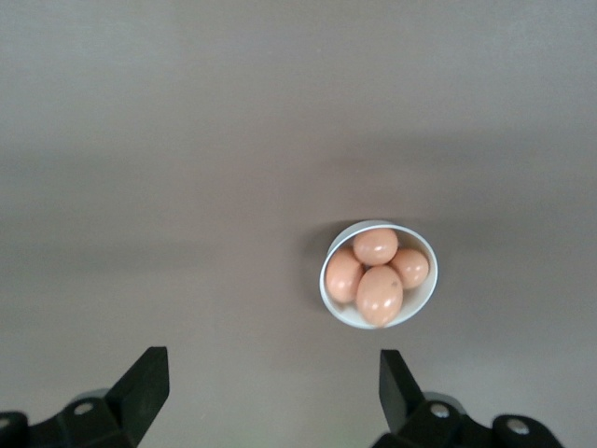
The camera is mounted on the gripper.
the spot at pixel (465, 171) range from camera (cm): 37
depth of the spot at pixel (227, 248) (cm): 39
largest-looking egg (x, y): (379, 293)
